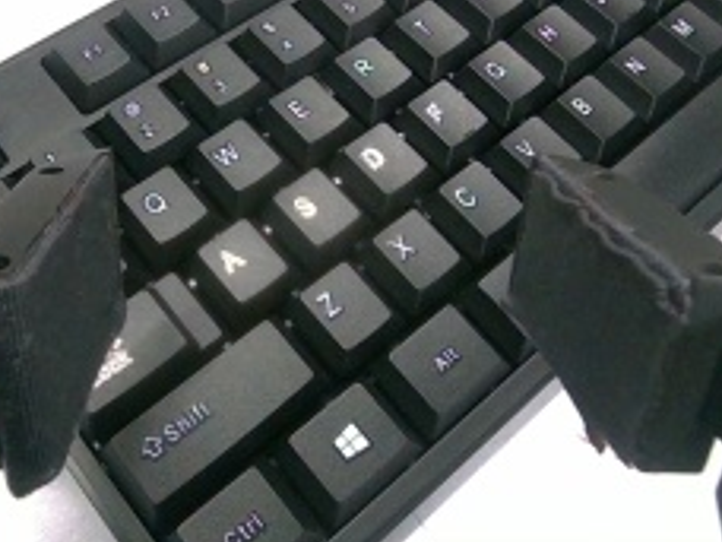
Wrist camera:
Along the camera's viewing axis, the spot at x=549, y=277 is 97 millimeters out.
Of the pair the spot at x=23, y=77 and the spot at x=356, y=511, the one farther out is the spot at x=23, y=77.
Of the spot at x=264, y=160 and the spot at x=4, y=321, the one in front from the camera's view is the spot at x=4, y=321.
The photo places the spot at x=349, y=255 at a depth of 140 millimeters.
In camera coordinates, the spot at x=52, y=258 has a depth of 77 millimeters.
